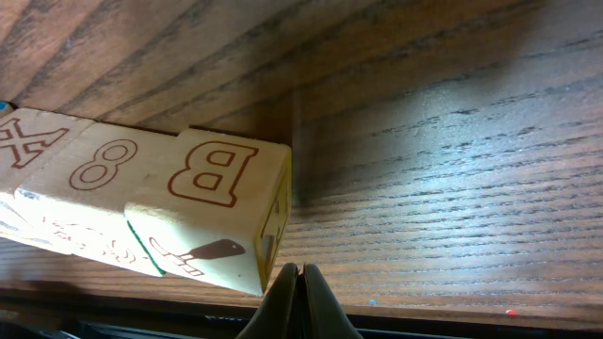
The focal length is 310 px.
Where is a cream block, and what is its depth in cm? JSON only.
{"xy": [208, 208], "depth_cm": 6.6}
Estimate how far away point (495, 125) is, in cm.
6.2
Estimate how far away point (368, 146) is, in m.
0.07
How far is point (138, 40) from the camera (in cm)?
6.9
